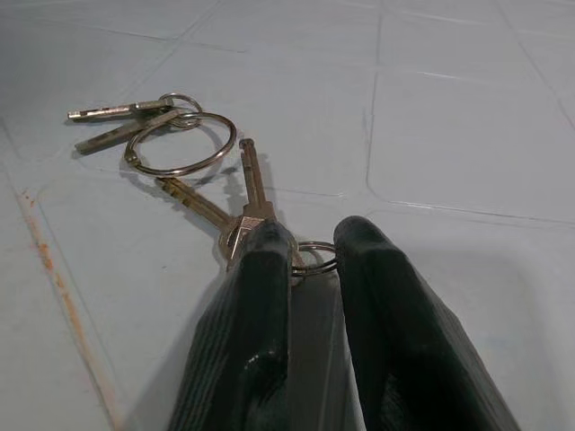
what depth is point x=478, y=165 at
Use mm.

159 mm

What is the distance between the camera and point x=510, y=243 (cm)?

12.9 cm

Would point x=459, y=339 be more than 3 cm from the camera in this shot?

Yep

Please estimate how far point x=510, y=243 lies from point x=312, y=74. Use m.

0.124 m

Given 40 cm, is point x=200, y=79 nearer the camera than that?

Yep

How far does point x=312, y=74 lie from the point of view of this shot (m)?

0.193 m

